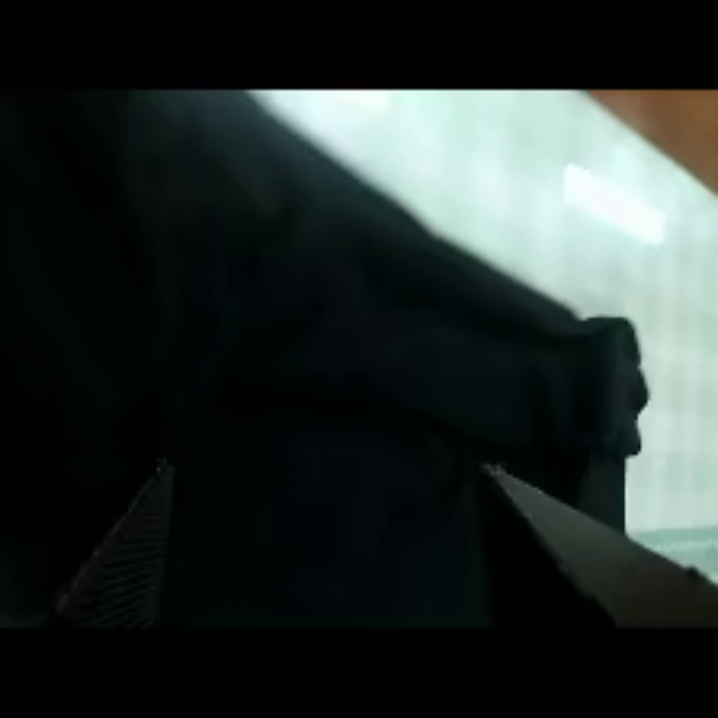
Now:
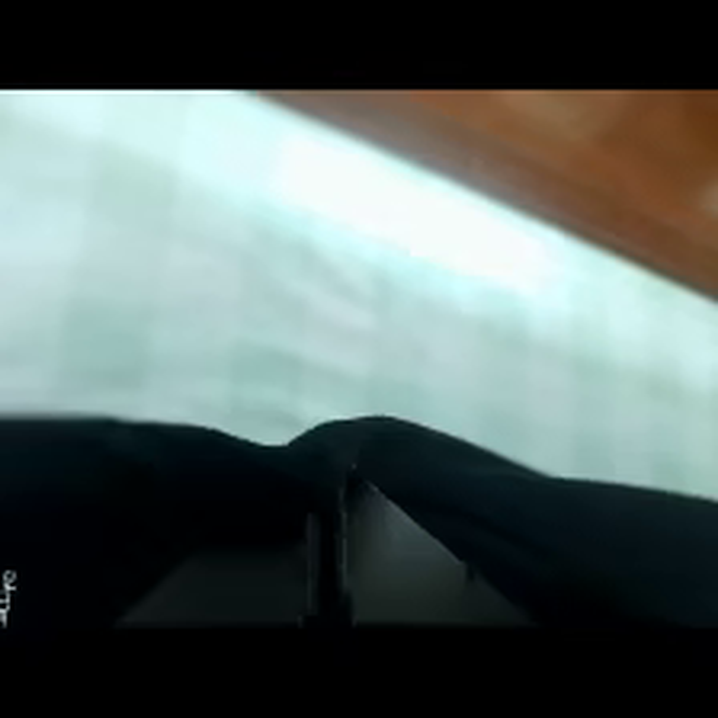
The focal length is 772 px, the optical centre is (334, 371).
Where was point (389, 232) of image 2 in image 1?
out of view
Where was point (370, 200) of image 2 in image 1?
out of view
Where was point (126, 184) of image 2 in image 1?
out of view
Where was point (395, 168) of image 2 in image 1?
out of view
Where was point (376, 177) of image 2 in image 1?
out of view
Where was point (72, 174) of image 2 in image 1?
out of view
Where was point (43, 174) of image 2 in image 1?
out of view
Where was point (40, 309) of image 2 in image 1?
out of view
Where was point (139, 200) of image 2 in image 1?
out of view
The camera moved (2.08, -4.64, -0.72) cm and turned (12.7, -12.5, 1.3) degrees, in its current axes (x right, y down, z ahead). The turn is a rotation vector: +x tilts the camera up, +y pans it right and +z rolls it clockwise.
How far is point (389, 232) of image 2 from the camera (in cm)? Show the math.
Same point in image 1: out of view, so can't triangulate
Depth by eye ~ 43.0 cm
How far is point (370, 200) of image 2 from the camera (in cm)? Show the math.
Same point in image 1: out of view, so can't triangulate
Depth by eye ~ 42.7 cm
